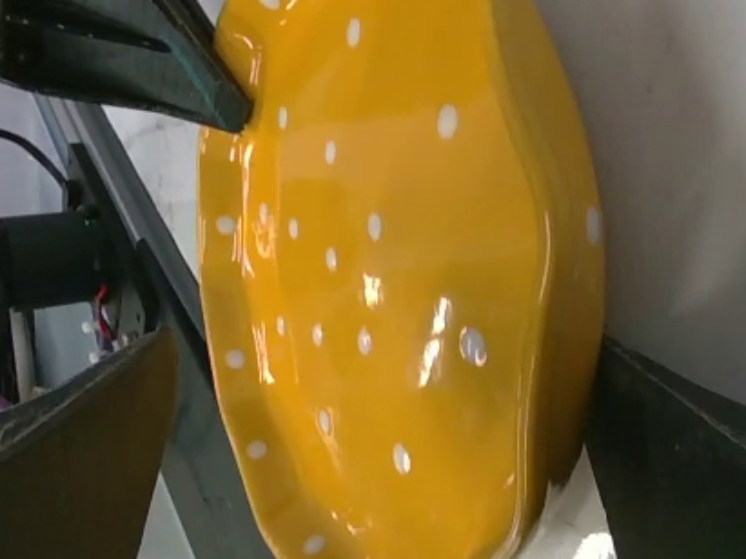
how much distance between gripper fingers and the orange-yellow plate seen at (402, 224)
Approx. 3.8 cm
